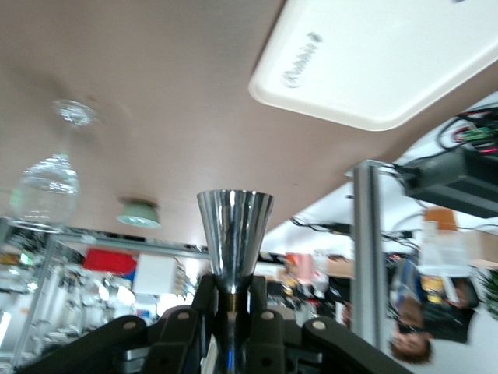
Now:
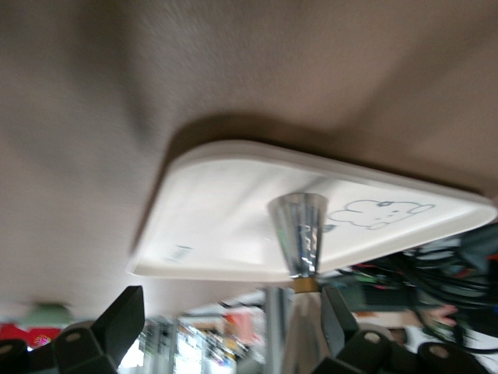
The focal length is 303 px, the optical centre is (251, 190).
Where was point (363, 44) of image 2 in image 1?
out of view
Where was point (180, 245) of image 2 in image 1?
[311, 34]
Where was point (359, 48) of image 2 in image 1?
out of view
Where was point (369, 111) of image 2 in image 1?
out of view
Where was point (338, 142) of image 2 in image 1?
out of view
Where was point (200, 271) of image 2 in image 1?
[308, 109]
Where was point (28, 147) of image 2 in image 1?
out of view
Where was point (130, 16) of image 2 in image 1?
out of view
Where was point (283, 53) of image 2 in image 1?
out of view
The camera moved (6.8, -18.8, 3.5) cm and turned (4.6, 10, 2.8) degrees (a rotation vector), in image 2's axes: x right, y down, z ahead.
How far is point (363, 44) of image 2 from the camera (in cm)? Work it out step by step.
In image 1: out of view, so can't triangulate
Estimated depth ≈ 9.2 cm
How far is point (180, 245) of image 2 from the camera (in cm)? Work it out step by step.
In image 1: (311, 34)
Lens distortion: small
Corrected for the turn = (311, 34) rotated by (-4.6, -10, -2.8) degrees = (249, 65)
Parallax in y = 65 - 245 = -180 px
Pixels from centre = 65 - 190 = -125 px
Depth = (focal length × move down - pixels from centre × move ahead) / parallax = (303 × (-18.8) - (-125) × 3.5) / (-180) = (-5696.4 - (-437.5)) / (-180) = -5258.9 / (-180) = 29.2 cm
